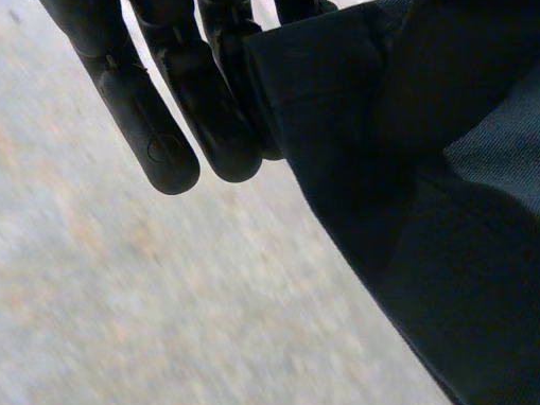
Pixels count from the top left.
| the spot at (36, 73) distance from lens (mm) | 522 |
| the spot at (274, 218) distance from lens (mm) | 514 |
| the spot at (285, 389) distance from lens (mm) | 473 |
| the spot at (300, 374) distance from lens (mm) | 478 |
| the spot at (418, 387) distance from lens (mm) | 489 |
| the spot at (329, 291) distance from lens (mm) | 502 |
